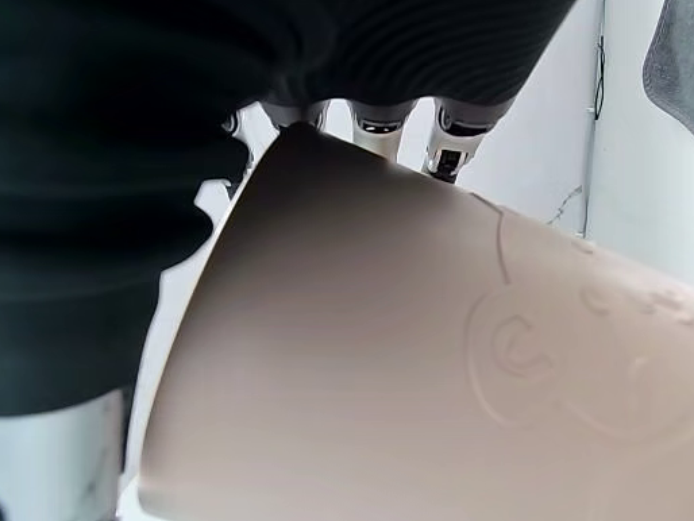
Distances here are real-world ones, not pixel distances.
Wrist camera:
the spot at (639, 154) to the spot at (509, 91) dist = 55.8 centimetres
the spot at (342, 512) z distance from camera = 7.0 centimetres
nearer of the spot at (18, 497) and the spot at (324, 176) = the spot at (18, 497)
